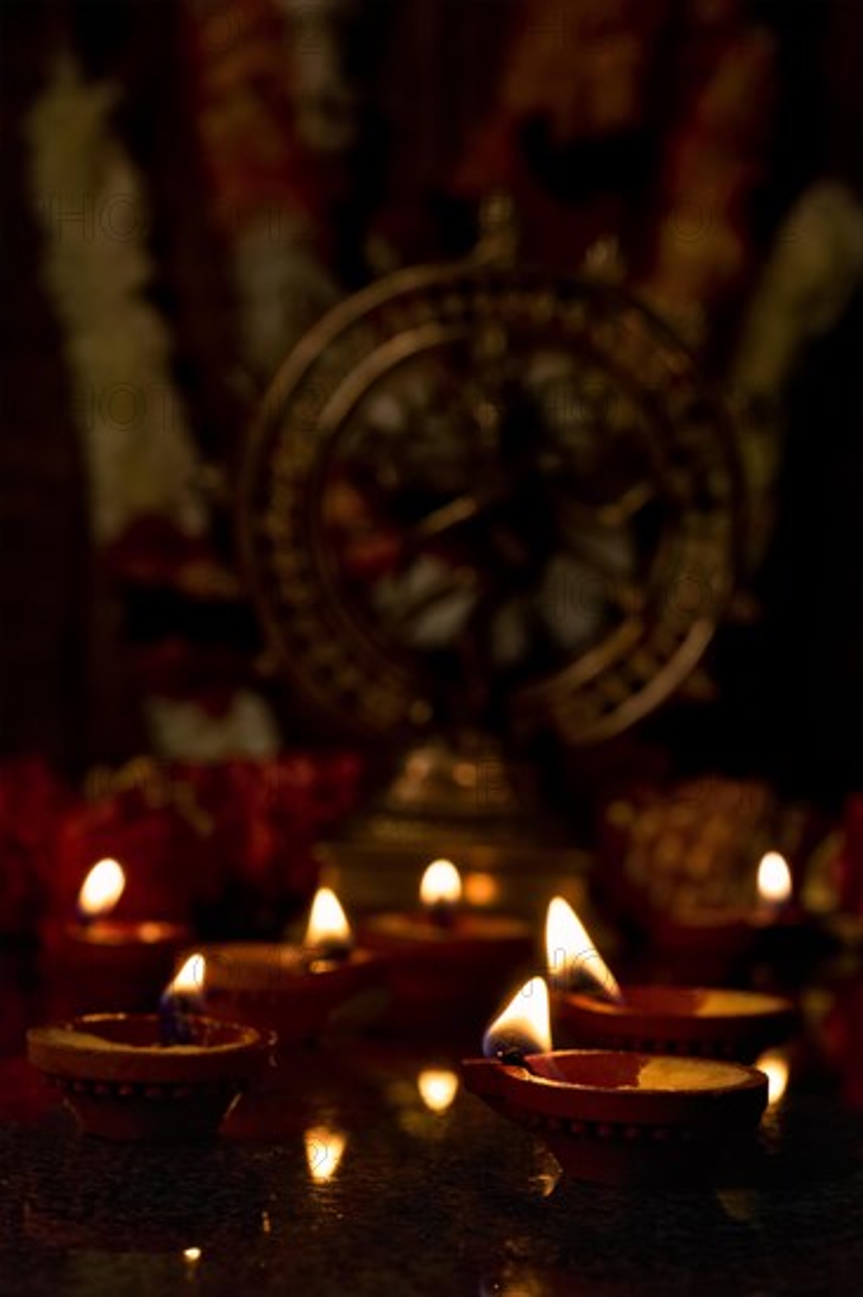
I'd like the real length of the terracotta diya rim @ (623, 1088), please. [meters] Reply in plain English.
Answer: My estimate is 0.072 m.
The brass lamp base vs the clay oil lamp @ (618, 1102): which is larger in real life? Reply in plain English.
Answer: The brass lamp base, at its longest.
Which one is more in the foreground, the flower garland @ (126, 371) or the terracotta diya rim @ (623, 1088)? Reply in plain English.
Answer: The terracotta diya rim, I think.
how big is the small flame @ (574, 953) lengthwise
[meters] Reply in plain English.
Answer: Somewhere around 0.033 m.
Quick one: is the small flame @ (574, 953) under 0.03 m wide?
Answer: Yes
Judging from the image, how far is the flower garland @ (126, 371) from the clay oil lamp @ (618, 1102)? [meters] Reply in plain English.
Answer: Approximately 0.771 m.
